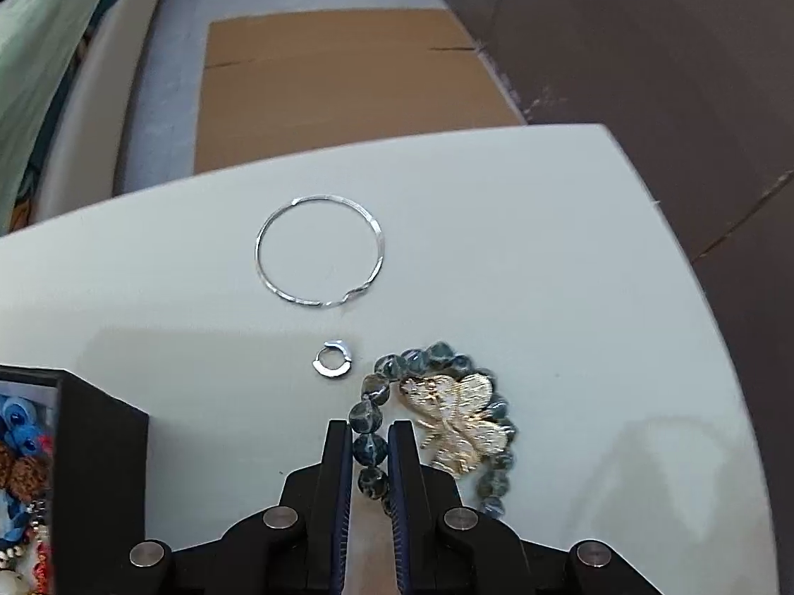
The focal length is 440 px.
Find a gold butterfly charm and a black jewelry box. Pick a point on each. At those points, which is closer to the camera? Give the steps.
Gold butterfly charm: at (451, 409), depth ≈ 14.2 cm
Black jewelry box: at (94, 514), depth ≈ 9.2 cm
Compare the depths: 9.2 < 14.2
Closer: black jewelry box
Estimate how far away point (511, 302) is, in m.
0.165
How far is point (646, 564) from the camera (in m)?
0.127
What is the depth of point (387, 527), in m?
0.132
